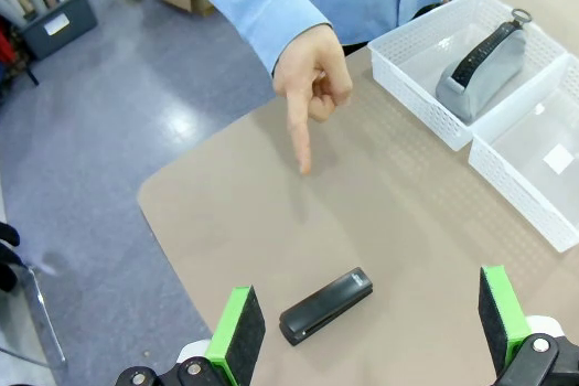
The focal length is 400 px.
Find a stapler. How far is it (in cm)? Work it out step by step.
Pixel: (324, 306)
Edges: (283, 333), (367, 276)
Size in pixels = √((367 − 283)² + (333 − 276)²) = 102 px
True size ≈ 11.7 cm
Distance = focal length × true size / size in pixels = 400 × 11.7 / 102 = 45.9 cm
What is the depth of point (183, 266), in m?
0.501
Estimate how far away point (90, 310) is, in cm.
131.1
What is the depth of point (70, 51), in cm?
214.4
